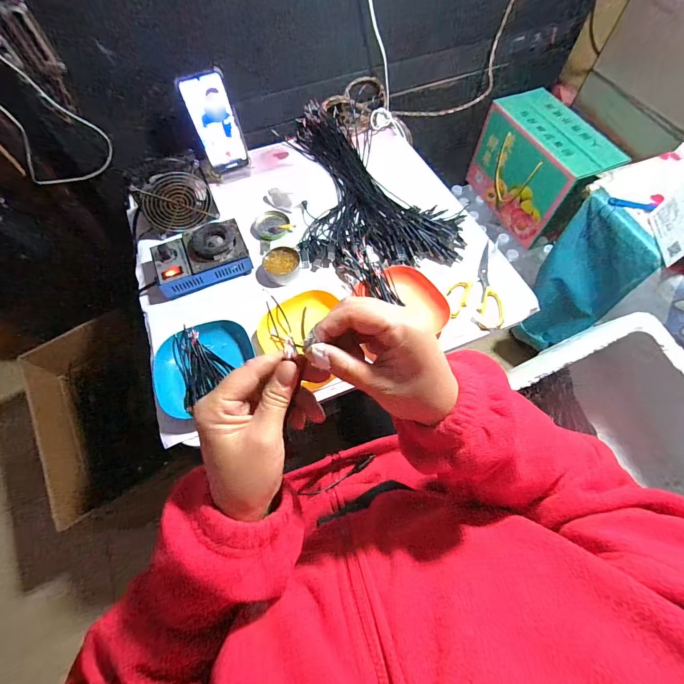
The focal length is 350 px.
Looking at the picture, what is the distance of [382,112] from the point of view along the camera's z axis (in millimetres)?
747

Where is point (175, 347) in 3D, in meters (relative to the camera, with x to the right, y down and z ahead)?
(-0.246, 0.008, 0.509)

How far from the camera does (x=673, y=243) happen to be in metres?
0.559

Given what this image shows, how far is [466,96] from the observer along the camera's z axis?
83.6 centimetres

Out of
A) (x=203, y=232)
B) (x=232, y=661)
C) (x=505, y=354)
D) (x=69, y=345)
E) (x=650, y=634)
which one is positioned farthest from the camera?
(x=505, y=354)

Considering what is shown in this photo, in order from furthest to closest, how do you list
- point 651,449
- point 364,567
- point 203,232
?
point 651,449 → point 203,232 → point 364,567

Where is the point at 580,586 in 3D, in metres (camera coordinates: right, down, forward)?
(0.149, 0.153, 0.216)

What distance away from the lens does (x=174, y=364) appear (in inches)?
19.78

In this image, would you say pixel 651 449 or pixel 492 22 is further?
pixel 492 22

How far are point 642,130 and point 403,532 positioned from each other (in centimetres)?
98.3

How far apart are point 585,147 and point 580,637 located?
0.957 meters

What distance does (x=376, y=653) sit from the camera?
22.1 cm

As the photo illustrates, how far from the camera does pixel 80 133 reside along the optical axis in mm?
608

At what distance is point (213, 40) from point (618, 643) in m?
0.892

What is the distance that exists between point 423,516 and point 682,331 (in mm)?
595

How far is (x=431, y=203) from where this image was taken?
25.70 inches

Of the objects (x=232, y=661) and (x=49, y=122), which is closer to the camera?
(x=232, y=661)

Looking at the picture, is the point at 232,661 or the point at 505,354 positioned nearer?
the point at 232,661

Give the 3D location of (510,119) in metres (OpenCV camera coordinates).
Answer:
(0.423, -0.558, 0.866)

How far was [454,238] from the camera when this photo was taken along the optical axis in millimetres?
603

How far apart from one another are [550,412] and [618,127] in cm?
69.8

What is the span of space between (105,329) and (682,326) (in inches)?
49.62

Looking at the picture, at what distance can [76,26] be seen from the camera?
1.703 feet
